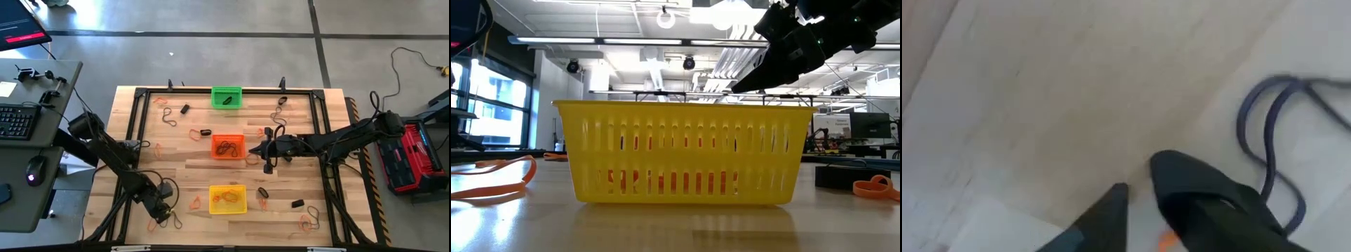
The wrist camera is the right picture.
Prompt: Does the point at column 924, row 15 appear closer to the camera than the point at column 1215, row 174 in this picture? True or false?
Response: true

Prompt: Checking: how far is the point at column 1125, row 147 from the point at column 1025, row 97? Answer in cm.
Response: about 4 cm

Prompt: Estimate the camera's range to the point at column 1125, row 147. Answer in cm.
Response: about 10 cm

